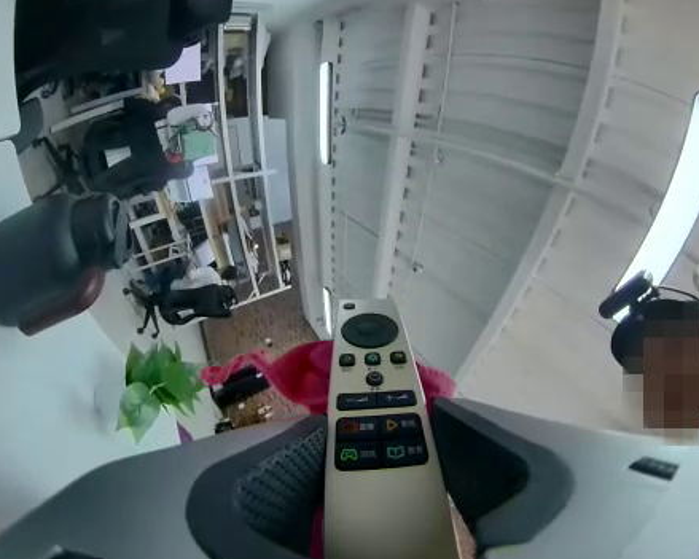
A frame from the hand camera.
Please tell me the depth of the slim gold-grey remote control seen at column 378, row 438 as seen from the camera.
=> 0.08 m
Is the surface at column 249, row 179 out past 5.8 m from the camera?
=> no
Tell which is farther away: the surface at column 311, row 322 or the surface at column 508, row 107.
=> the surface at column 311, row 322
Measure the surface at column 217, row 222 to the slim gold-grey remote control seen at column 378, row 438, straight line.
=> 3.24 m
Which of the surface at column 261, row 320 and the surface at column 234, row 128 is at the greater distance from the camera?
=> the surface at column 261, row 320
